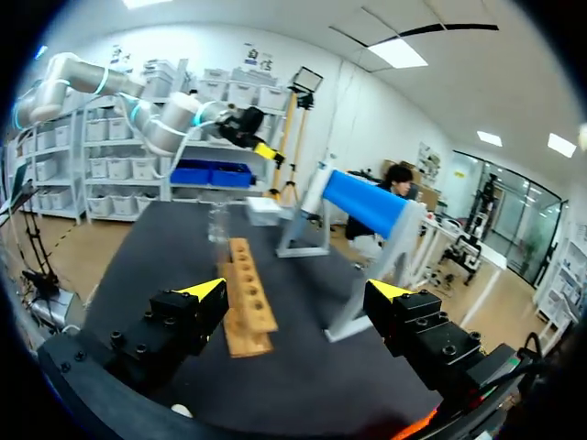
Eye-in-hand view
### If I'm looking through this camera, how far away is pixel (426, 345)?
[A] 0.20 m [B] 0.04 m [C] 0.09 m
[B]

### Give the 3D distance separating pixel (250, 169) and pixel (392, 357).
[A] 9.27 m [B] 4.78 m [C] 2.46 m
[C]

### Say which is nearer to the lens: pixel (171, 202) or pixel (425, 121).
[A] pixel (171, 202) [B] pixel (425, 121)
[A]

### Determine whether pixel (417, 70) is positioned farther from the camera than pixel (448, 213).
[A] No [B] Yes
[A]

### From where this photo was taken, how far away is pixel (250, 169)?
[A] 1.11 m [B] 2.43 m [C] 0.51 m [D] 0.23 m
[B]

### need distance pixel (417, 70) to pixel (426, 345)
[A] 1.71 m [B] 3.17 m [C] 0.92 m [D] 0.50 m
[B]

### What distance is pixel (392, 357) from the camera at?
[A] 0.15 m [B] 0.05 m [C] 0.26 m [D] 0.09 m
[C]

